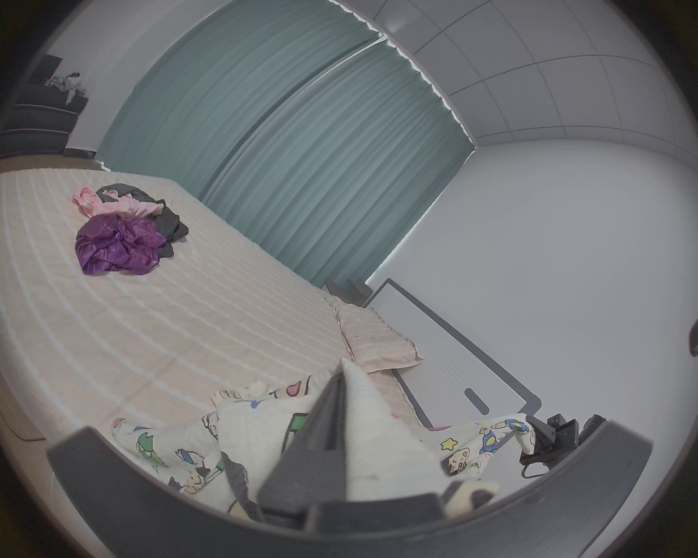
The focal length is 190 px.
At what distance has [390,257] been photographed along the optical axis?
1961 millimetres

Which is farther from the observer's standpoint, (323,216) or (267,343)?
(323,216)

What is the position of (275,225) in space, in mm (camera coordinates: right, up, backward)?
(-643, 475, -1570)

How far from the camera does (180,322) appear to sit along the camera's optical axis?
0.365 m

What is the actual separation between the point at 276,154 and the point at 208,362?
1.622 m

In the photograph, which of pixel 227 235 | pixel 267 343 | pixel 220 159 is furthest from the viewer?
pixel 220 159

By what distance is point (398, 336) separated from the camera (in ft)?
3.778

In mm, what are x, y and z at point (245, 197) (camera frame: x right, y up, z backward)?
(-879, 695, -1412)

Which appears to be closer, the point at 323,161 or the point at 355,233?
the point at 323,161

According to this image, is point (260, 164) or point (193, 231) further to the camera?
point (260, 164)

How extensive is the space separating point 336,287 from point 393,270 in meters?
0.604

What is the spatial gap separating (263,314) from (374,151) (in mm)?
1696

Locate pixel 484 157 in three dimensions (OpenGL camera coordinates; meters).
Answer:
(1.554, 1.383, -1.606)

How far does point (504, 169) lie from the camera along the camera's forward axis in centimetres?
127.5

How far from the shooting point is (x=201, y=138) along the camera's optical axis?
43.44 inches

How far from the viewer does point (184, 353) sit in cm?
31.5

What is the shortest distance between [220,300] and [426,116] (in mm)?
2411

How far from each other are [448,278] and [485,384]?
731 mm

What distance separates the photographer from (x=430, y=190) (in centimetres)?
185.5

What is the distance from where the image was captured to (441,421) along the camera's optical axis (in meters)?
0.694

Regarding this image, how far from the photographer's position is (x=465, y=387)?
71.4cm

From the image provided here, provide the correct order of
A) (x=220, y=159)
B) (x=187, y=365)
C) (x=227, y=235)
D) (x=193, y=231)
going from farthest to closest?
(x=220, y=159), (x=227, y=235), (x=193, y=231), (x=187, y=365)

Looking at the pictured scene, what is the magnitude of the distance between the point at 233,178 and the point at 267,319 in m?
1.360
